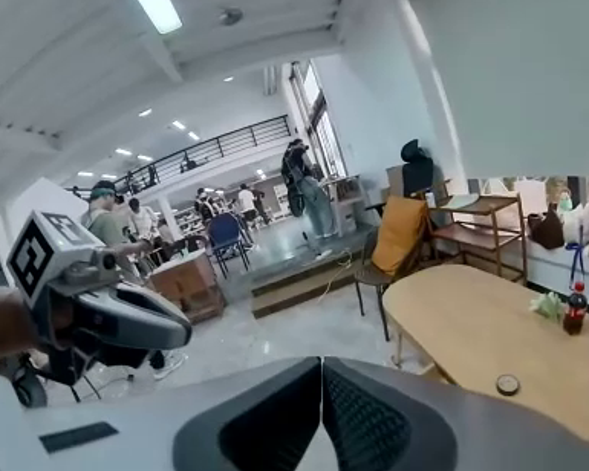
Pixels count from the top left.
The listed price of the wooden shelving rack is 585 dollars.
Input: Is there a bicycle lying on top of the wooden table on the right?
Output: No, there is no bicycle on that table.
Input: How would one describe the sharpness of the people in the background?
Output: The people in the background appear rather soft and lacking in fine detail.
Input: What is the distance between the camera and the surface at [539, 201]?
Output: 1.12 m
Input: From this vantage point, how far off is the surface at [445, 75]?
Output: 1.44 m
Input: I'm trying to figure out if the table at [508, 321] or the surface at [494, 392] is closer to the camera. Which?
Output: the surface at [494, 392]
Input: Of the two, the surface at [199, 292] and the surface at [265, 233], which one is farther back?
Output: the surface at [265, 233]
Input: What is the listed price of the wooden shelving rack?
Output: The listed price of the wooden shelving rack is 585 dollars.
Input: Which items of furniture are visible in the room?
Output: Chairs, a table and a shelving rack
